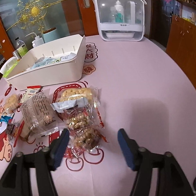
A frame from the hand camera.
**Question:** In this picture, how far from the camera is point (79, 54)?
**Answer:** 10.8 in.

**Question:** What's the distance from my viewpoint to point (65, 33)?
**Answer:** 22.7 in.

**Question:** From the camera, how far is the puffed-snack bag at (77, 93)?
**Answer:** 9.1 in.

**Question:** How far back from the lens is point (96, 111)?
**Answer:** 9.0 in.

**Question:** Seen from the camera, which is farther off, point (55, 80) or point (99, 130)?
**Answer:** Point (55, 80).

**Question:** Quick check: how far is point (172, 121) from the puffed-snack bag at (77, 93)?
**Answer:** 10.1 in.

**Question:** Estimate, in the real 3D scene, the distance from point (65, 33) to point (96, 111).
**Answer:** 26.2 in.

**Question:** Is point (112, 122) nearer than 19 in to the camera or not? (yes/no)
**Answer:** Yes.

